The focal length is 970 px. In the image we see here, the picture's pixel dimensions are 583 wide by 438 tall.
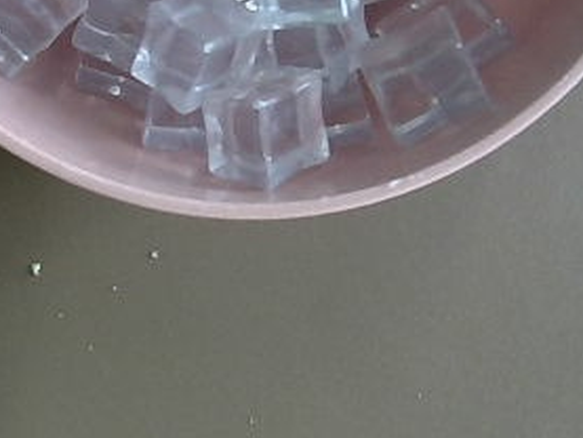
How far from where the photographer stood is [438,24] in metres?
0.236

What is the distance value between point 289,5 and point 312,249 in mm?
105

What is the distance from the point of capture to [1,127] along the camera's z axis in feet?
0.664

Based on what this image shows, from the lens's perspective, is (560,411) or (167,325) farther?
(560,411)

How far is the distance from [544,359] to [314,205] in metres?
0.143

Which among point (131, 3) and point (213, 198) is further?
point (131, 3)

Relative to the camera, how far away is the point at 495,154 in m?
0.319

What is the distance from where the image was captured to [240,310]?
310 millimetres

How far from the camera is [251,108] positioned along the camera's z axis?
0.747 feet

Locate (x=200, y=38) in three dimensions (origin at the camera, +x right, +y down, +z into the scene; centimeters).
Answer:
(-2.1, -4.2, 22.5)

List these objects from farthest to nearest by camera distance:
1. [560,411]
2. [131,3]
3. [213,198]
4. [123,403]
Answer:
[560,411] → [123,403] → [131,3] → [213,198]

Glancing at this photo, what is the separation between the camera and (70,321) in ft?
0.991

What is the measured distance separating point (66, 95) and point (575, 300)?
0.176 meters

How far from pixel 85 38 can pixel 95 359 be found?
10.7 cm

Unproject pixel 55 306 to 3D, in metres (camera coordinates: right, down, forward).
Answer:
(-0.074, 0.028, 0.301)

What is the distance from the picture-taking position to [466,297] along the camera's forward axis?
0.320 meters

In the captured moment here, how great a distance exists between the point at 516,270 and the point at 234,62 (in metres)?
0.136

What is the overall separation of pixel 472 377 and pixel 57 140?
0.166 m

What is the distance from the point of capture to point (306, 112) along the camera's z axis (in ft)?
0.768

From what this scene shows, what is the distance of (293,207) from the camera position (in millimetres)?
213

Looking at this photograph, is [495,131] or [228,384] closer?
[495,131]

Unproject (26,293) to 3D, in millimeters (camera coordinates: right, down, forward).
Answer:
(-83, 24, 299)

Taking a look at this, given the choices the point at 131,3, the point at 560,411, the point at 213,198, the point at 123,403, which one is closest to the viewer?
the point at 213,198
